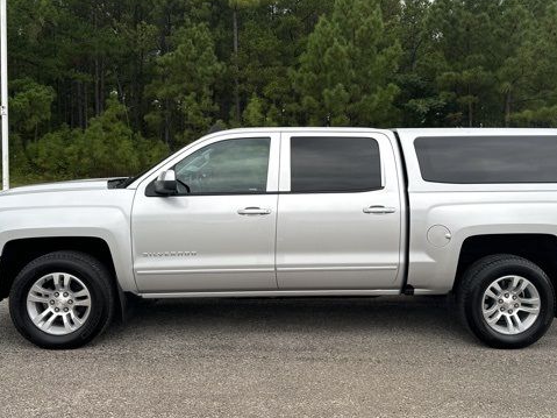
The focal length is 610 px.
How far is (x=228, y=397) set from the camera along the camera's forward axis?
424 cm

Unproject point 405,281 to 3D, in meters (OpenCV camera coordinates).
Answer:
(1.10, 0.62, 5.29)

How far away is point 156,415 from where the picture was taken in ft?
13.1

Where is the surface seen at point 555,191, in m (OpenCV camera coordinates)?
(2.37, -0.15, 5.18)

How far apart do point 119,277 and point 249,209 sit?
1.24 meters

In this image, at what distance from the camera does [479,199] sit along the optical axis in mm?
5188

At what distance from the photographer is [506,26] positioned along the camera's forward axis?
30310 millimetres

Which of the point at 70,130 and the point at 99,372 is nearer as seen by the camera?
the point at 99,372

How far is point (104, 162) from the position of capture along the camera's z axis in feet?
103

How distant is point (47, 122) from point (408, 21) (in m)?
26.4

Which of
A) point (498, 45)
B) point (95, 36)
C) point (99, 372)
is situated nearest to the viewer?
point (99, 372)

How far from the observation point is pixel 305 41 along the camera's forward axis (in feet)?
118

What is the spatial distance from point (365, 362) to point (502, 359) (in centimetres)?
114

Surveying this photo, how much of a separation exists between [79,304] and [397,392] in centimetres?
271

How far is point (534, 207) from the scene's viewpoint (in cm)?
515

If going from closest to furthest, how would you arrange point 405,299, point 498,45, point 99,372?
point 99,372 → point 405,299 → point 498,45

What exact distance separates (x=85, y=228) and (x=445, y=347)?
3.21 meters

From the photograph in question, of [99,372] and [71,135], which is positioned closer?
[99,372]

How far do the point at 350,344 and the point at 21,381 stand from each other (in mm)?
2632

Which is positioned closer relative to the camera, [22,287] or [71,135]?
[22,287]

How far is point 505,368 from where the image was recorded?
4759 mm

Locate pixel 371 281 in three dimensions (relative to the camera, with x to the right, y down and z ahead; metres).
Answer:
(0.80, 0.62, 5.27)

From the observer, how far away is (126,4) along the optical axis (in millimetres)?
41726
